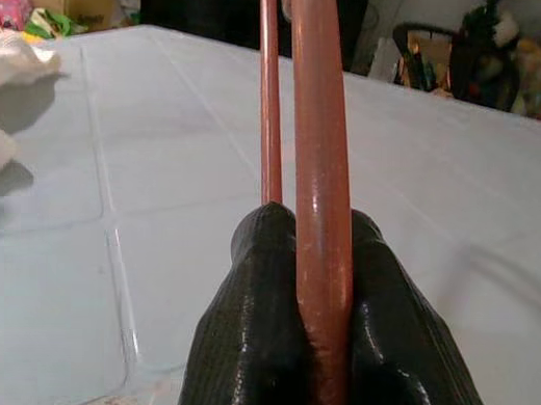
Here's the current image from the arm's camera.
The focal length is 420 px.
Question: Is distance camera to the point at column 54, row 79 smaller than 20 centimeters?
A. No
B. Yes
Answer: A. No

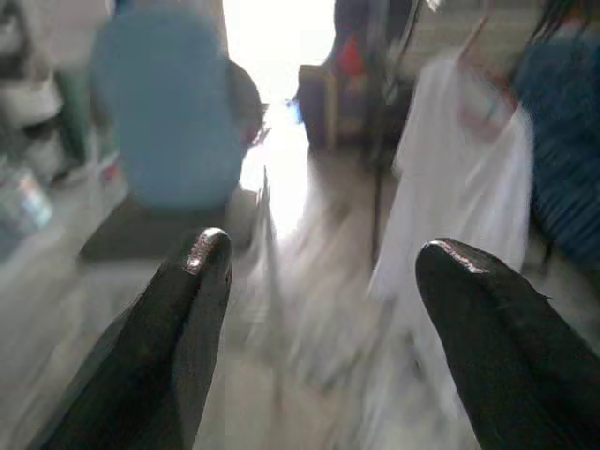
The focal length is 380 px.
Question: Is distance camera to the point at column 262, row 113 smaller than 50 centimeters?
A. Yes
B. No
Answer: B. No

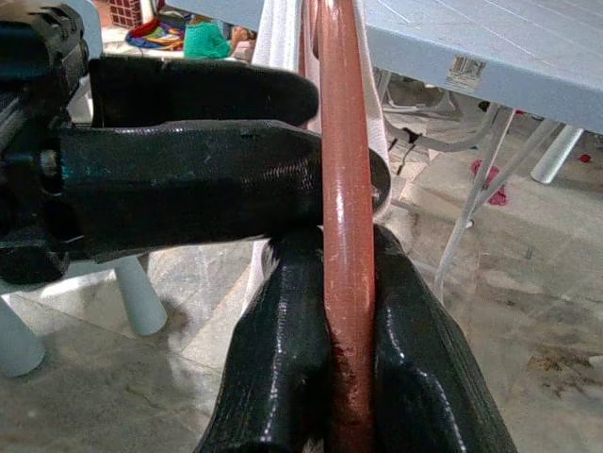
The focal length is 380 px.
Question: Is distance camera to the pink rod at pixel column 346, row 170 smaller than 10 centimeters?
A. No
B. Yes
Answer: B. Yes

